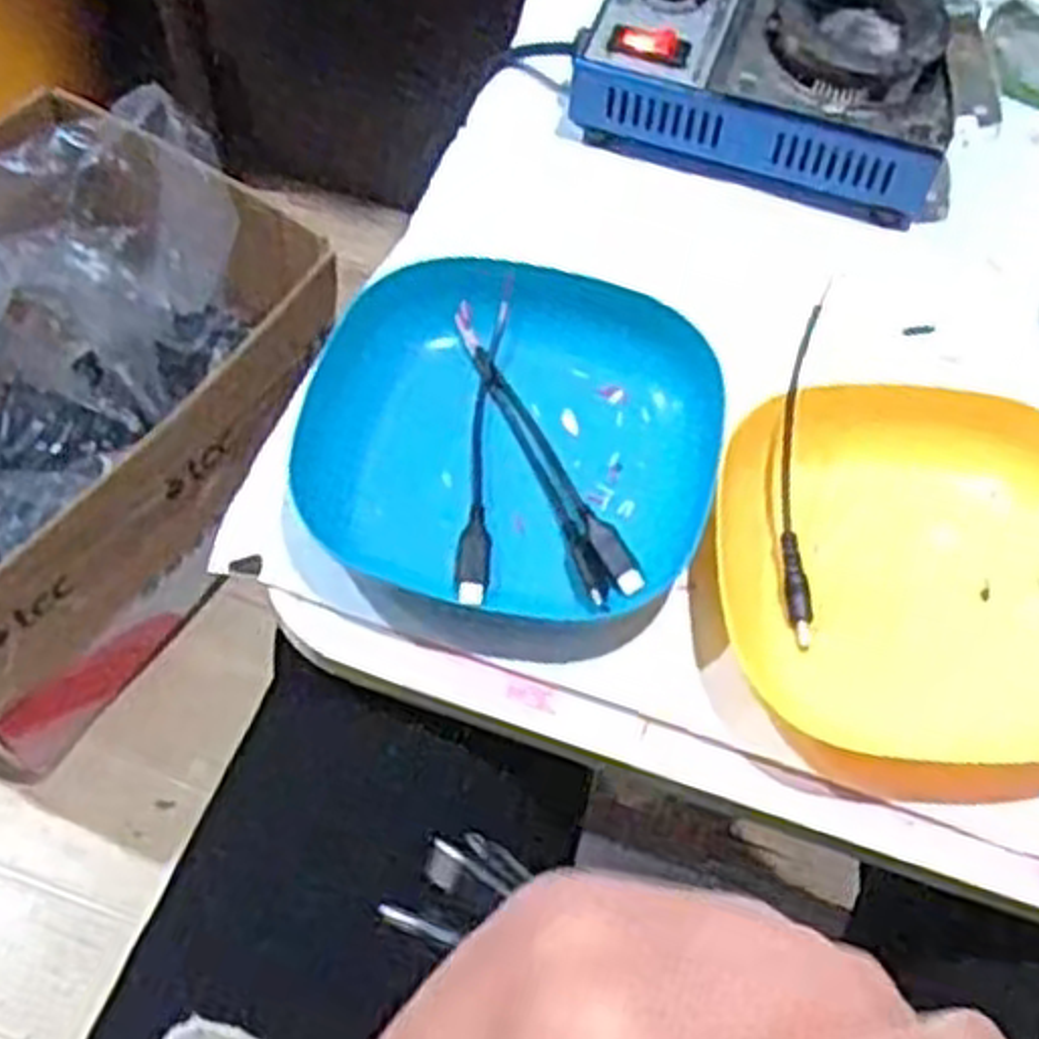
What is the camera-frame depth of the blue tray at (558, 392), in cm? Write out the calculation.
Edges: (290, 444), (722, 444)
Actual size across the line of sight ≈ 15.2 cm
Size in pixels = 722 - 290 = 432 px
Focal length ≈ 1290 px
Depth = focal length * actual size / size in pixels = 1290 * 15.2 / 432 = 45.4 cm
